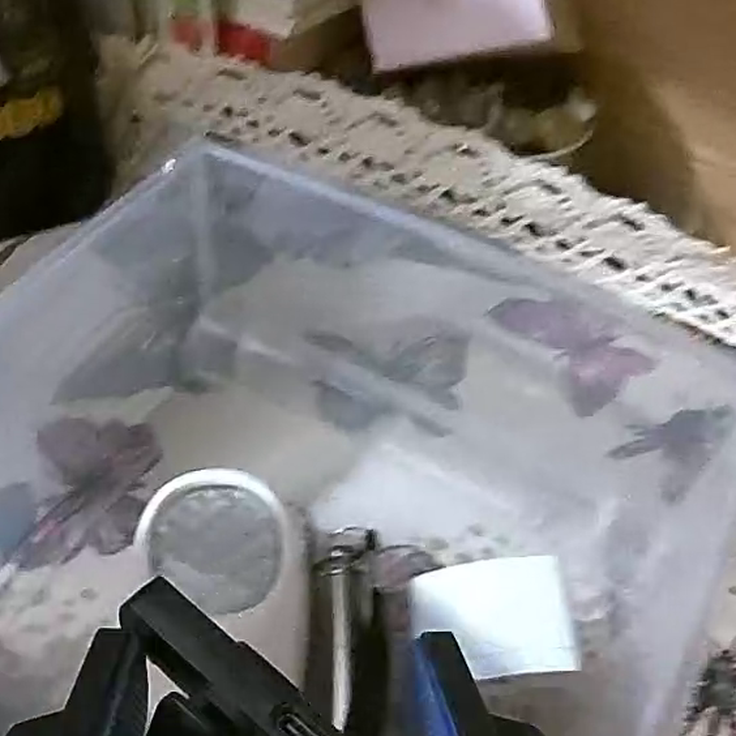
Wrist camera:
Q1. If the card at column 500, row 615 is struck on the side facing away from the black gadget, which way does it get knocked from the camera's view, left or right?
A1. left

Q2. Which edge of the photo, left or right, is the black gadget farther from?
A2. right

Q3. Which thirds line would the card at column 500, row 615 have to cross the centre of the frame to reach: right or left?
A3. left

